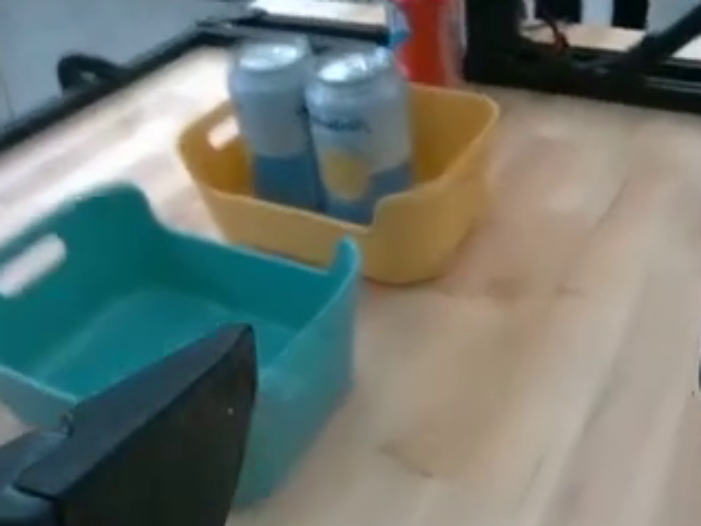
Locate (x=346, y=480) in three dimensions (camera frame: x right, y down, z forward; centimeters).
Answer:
(-0.1, 10.6, 35.7)

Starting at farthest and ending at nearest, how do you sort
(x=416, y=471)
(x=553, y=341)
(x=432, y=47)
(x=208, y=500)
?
(x=432, y=47) > (x=553, y=341) > (x=416, y=471) > (x=208, y=500)

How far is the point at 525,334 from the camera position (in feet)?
1.37

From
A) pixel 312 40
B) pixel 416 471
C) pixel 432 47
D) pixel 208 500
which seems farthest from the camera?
pixel 312 40

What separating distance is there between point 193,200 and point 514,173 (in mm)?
258

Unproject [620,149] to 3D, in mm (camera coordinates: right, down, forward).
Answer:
(221, -93, 565)

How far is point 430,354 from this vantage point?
0.42 m

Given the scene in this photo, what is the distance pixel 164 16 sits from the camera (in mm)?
3531

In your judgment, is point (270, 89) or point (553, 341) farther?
point (270, 89)

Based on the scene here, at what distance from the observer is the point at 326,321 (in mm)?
338

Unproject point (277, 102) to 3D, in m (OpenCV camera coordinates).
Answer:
(-0.047, -0.105, 0.473)

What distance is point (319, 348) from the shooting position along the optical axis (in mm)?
342

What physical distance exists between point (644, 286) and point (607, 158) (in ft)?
0.53

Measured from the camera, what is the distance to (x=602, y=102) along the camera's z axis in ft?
2.07

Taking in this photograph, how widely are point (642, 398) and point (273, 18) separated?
677 mm

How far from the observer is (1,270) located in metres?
0.42

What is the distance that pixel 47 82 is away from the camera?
309.0cm

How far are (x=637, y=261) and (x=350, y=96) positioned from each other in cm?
21.5

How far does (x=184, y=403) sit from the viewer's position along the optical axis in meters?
0.08

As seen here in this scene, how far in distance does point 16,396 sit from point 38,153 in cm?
39.4

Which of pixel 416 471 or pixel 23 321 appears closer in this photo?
pixel 416 471

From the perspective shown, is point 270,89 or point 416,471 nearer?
point 416,471

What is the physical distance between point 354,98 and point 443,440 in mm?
210
